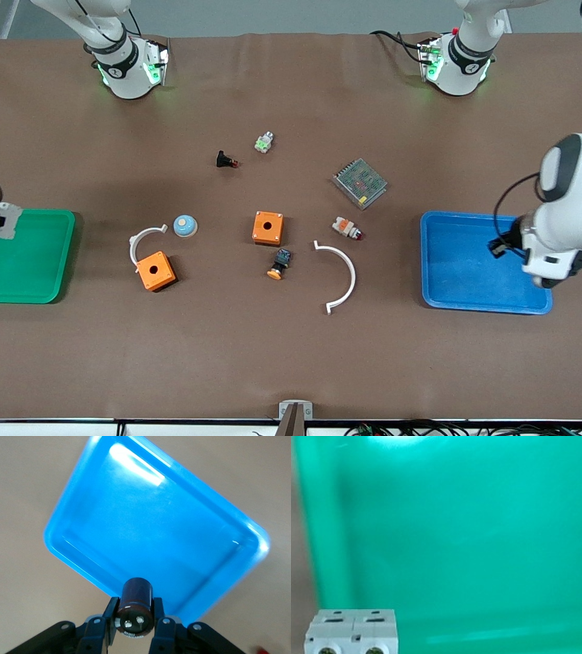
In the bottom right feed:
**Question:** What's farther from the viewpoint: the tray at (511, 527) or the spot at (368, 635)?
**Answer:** the tray at (511, 527)

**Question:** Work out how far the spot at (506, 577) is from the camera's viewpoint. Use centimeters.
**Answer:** 40.3 cm

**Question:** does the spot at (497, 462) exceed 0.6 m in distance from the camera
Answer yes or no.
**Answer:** no

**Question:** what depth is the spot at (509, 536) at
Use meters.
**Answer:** 0.394 m

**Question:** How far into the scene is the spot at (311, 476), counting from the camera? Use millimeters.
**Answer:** 335 mm

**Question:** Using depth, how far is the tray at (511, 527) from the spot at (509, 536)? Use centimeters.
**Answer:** 0.9 cm

